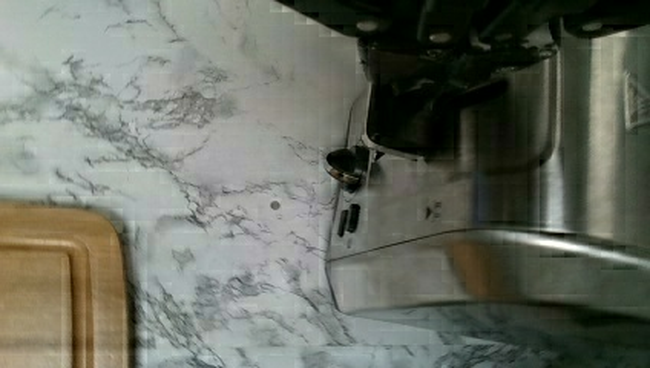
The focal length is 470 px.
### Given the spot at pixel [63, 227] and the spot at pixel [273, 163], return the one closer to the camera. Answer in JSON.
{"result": "spot at pixel [63, 227]"}

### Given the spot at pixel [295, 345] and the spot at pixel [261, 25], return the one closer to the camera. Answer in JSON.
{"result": "spot at pixel [295, 345]"}

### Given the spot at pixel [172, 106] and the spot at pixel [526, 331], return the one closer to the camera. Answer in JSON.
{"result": "spot at pixel [526, 331]"}

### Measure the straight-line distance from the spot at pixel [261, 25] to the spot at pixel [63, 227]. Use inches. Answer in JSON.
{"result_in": 7.3}

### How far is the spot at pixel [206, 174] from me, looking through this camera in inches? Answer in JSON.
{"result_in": 11.8}

